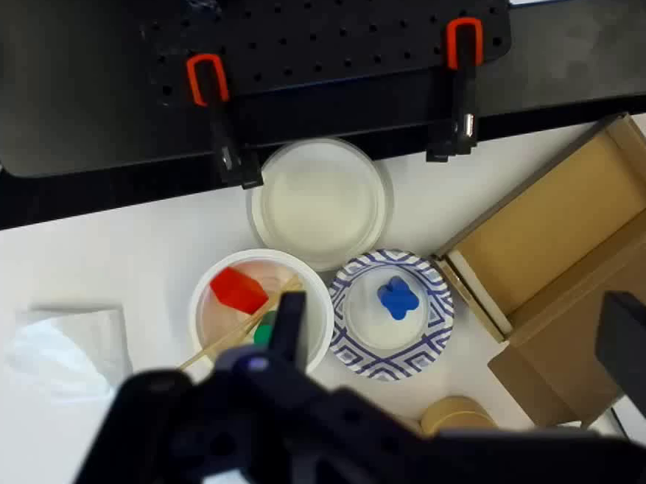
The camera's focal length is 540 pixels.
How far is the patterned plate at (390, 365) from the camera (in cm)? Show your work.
Actual size: about 15.2 cm
Edges: (392, 250), (392, 380)
Size in pixels = 380 - 250 = 130 px
Depth = focal length * actual size / size in pixels = 540 * 15.2 / 130 = 63.1 cm
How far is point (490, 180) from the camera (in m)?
0.64
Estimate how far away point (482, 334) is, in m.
0.67
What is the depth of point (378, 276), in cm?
64.5
